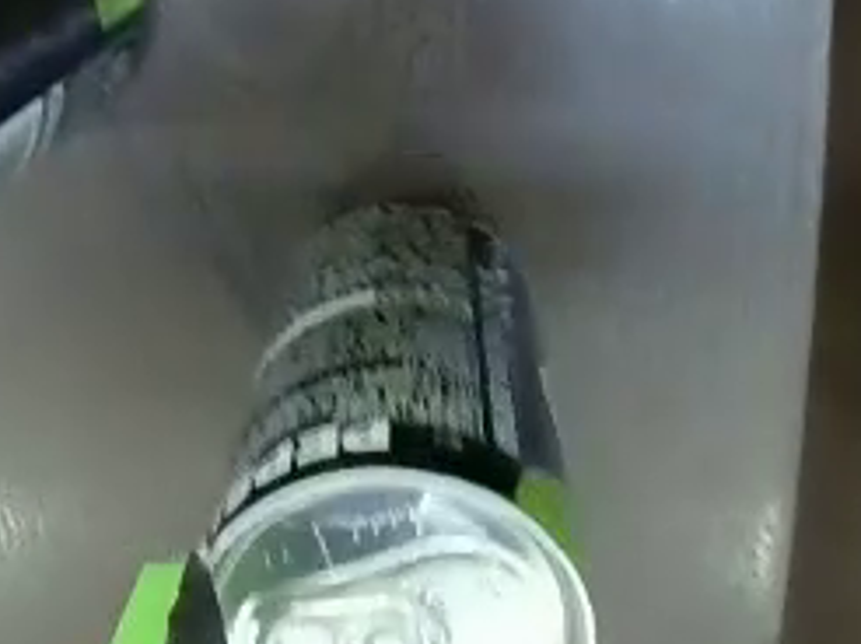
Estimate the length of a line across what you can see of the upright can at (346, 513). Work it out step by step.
Real size ~ 4.5 cm
Endpoints: (203, 541), (557, 473)
Apparent size = sqrt((557 - 203)**2 + (541 - 473)**2) = 360 px
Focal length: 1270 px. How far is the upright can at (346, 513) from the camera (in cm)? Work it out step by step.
Depth = focal length * real size / apparent size = 1270 * 4.5 / 360 = 15.9 cm
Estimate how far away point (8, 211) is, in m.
0.26
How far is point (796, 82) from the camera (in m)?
0.26
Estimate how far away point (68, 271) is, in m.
0.26
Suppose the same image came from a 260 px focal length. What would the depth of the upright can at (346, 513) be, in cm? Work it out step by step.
Depth = focal length * real size / apparent size = 260 * 4.5 / 360 = 3.2 cm
